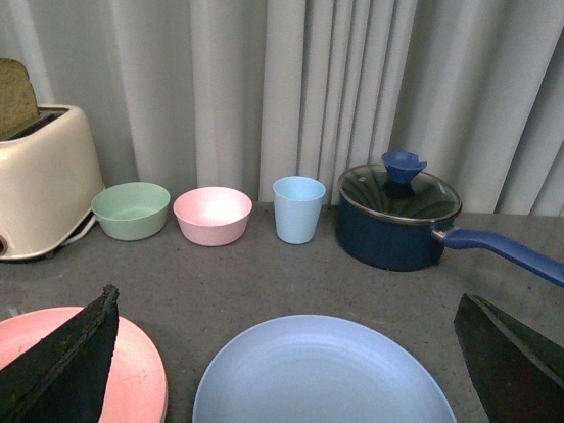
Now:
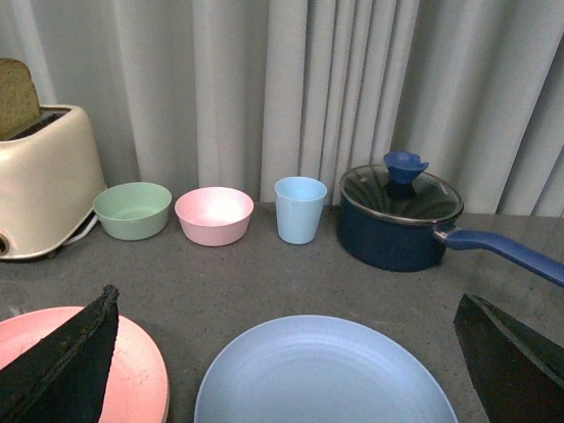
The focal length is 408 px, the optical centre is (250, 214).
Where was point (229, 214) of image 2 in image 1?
[227, 213]
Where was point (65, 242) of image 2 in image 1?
[64, 242]
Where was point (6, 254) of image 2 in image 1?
[4, 255]
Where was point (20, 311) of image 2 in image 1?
[19, 311]
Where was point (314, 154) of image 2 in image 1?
[312, 154]
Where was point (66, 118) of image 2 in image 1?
[65, 118]
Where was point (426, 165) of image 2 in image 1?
[424, 164]
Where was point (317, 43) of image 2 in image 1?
[315, 43]
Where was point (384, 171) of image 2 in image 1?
[383, 170]
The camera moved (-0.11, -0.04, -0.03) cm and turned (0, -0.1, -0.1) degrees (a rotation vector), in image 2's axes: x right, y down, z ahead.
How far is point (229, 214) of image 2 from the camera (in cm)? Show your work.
In image 1: (227, 213)
Lens distortion: small
Without the rotation = (227, 213) rotated by (0, 0.1, 0.1) degrees = (228, 213)
Parallax in x = 228 − 229 = -1 px, too small to triangulate
Depth by eye ≈ 64.9 cm
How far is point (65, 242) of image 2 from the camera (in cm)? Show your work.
In image 1: (64, 242)
Lens distortion: small
Without the rotation = (64, 242) rotated by (0, 0.1, 0.1) degrees = (65, 242)
Parallax in x = 65 − 65 = 0 px, too small to triangulate
Depth by eye ≈ 58.8 cm
